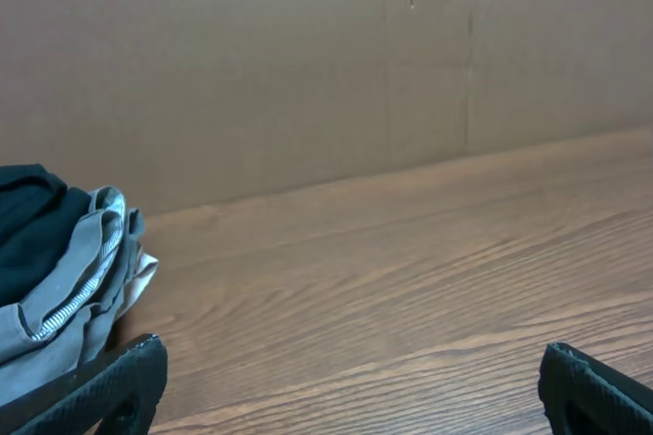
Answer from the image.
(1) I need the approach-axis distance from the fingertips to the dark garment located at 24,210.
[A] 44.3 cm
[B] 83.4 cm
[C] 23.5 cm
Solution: C
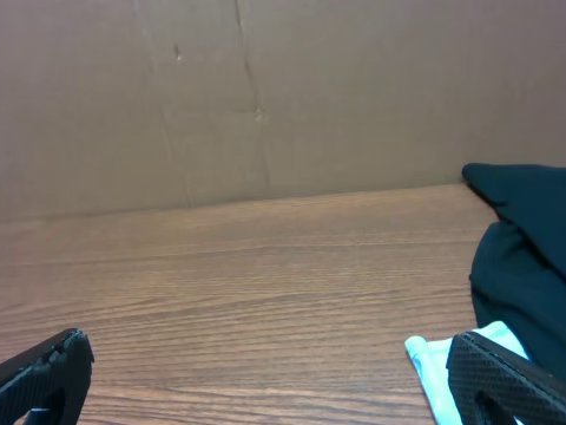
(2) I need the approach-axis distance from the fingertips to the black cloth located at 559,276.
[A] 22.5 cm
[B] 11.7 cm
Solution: A
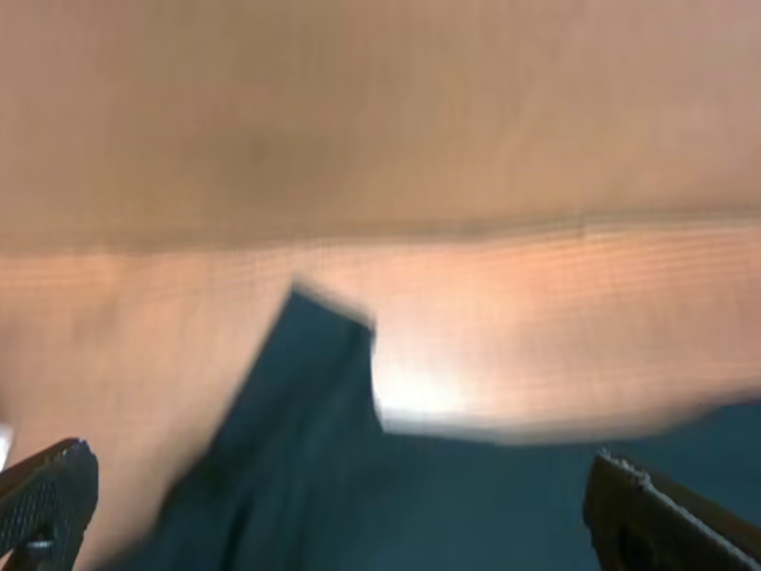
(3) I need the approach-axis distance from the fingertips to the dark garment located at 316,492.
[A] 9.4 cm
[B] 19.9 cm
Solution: B
